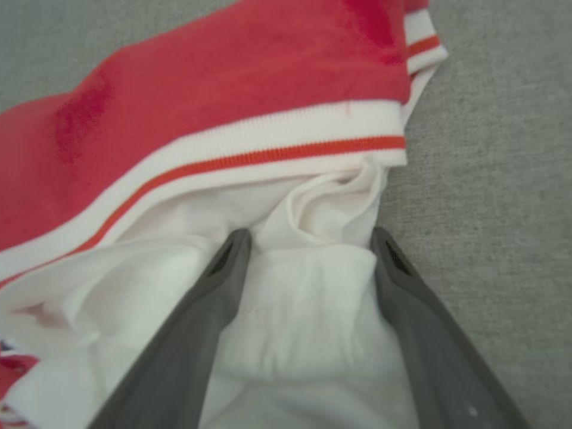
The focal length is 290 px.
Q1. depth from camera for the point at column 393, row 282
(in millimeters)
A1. about 79 millimeters

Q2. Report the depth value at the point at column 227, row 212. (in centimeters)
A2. about 10 centimeters

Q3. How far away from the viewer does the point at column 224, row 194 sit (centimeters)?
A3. about 10 centimeters

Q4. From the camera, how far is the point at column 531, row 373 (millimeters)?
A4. about 78 millimeters

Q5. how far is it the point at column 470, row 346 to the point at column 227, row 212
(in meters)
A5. about 0.08 meters

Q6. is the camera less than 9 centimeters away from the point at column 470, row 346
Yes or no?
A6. yes

